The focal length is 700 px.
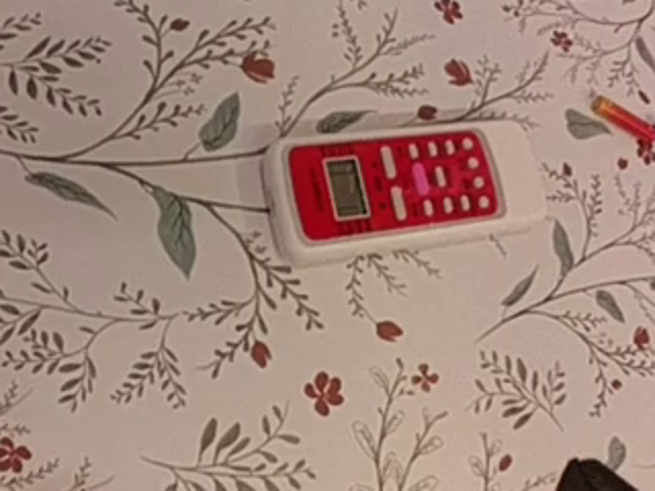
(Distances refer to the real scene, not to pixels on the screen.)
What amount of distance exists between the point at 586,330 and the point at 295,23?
20.9cm

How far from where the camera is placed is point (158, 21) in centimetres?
30.8

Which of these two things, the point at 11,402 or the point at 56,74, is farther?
the point at 56,74

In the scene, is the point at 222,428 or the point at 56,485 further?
the point at 222,428

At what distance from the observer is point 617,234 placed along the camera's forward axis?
354 millimetres

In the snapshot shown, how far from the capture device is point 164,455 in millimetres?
260

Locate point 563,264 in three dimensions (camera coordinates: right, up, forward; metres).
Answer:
(0.118, -0.012, 0.337)

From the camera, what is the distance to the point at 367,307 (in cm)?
30.1

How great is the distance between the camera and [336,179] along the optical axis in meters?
0.29

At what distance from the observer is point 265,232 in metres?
0.30

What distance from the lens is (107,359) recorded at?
0.862 feet

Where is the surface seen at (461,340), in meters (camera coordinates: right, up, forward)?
(0.060, -0.043, 0.310)

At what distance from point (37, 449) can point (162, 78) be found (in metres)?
0.17

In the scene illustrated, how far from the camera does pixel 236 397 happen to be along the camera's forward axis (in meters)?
0.27

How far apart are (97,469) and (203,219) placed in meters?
0.11

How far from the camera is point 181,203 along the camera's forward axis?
0.29 metres

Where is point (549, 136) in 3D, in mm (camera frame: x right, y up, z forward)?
(119, 56, 357)

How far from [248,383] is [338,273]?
0.06 metres

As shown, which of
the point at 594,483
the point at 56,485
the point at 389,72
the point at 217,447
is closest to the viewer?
the point at 594,483

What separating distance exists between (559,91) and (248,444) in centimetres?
24.8

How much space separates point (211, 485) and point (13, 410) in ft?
0.27

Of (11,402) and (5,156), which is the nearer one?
(11,402)

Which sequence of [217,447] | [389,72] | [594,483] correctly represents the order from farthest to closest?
1. [389,72]
2. [217,447]
3. [594,483]
